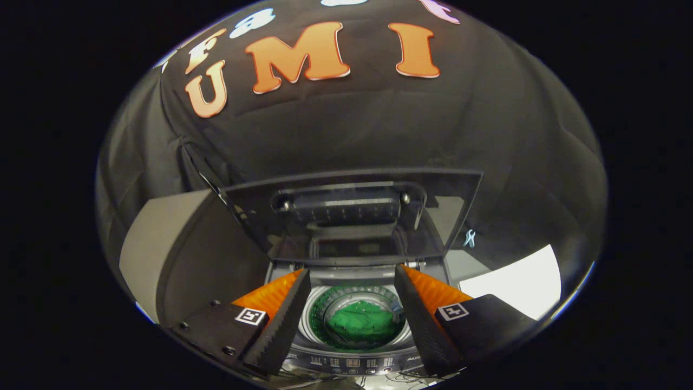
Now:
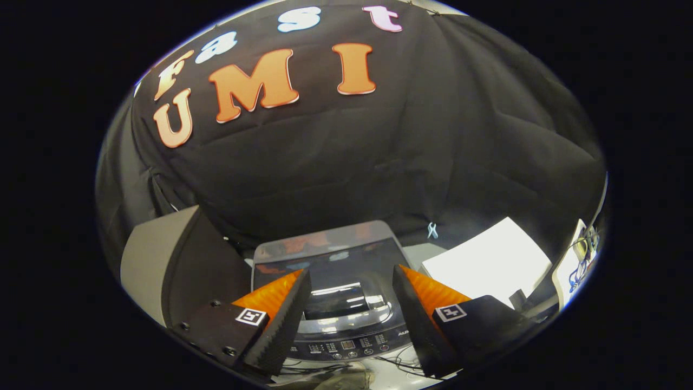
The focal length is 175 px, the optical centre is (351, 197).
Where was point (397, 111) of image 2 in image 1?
[460, 102]
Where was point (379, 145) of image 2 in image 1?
[438, 137]
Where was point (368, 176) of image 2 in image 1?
[420, 170]
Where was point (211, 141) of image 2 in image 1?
[247, 112]
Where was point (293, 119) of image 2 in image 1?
[342, 95]
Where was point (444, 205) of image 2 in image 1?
[491, 214]
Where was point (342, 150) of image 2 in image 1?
[396, 137]
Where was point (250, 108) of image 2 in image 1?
[292, 79]
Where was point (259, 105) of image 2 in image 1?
[302, 77]
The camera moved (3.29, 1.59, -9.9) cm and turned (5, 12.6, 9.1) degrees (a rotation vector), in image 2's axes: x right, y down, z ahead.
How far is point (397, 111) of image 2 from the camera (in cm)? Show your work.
Match in image 1: (460, 102)
Lens distortion: too large to triangulate
Depth by eye: about 70.6 cm
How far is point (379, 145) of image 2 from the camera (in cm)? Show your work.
Match in image 1: (438, 137)
Lens distortion: too large to triangulate
Depth by eye: about 80.2 cm
